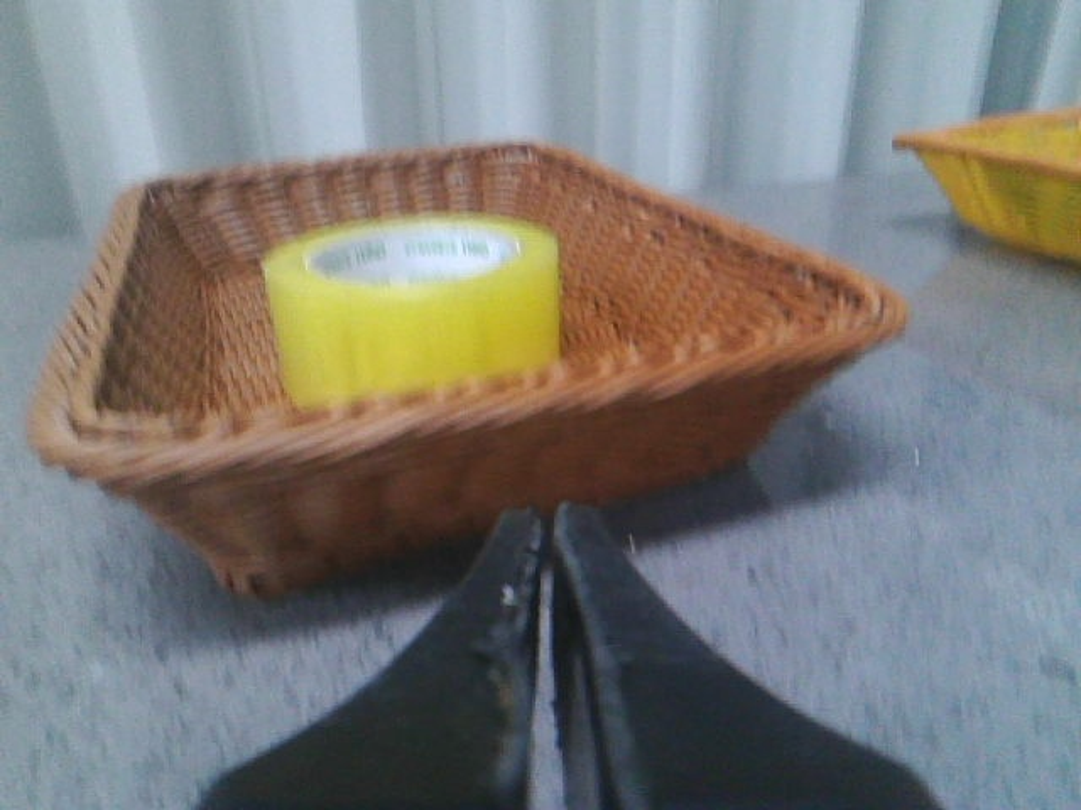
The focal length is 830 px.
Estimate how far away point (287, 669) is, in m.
0.21
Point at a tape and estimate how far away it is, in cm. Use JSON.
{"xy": [414, 304], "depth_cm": 26.4}
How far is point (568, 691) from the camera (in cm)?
9.0
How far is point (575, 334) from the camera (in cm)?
36.1
